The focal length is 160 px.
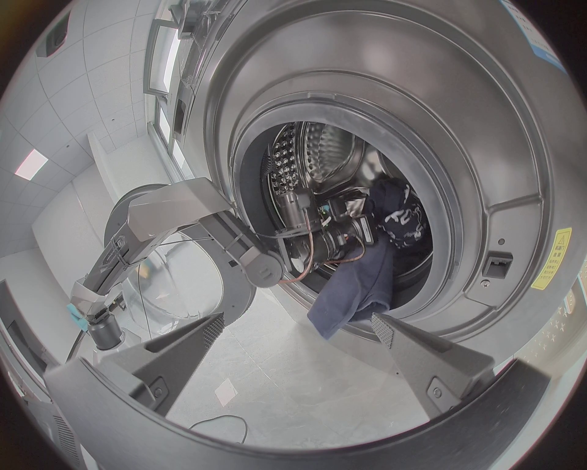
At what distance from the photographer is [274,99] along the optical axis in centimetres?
11.1

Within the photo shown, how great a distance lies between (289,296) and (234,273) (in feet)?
0.520

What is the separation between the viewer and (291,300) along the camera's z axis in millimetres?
424

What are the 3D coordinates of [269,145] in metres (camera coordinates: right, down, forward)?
(-0.038, -0.136, 0.221)

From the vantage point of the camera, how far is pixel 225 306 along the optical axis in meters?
0.378

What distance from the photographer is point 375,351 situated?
0.900 feet

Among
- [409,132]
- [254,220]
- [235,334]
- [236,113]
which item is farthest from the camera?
[235,334]

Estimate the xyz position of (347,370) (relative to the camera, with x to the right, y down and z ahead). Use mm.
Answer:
(164, 420, 383)

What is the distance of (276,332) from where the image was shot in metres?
0.613

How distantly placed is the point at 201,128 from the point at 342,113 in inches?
9.12

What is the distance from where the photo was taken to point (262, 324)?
68.0 centimetres

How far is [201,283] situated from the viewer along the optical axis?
346 mm

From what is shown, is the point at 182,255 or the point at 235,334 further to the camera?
the point at 235,334

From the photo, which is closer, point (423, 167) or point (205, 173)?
point (423, 167)

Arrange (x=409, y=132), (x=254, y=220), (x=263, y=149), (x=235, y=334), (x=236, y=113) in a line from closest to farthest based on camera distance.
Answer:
(x=409, y=132) → (x=236, y=113) → (x=263, y=149) → (x=254, y=220) → (x=235, y=334)

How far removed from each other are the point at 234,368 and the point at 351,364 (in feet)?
1.531

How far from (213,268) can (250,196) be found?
19.2cm

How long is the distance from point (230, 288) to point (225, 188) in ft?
0.766

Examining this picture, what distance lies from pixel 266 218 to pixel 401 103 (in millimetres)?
285

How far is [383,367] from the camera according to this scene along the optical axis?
1.040 ft

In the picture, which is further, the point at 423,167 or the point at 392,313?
the point at 392,313

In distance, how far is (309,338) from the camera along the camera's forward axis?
0.538m

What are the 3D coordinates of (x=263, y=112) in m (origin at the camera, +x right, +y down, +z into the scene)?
(-0.029, -0.116, 0.126)
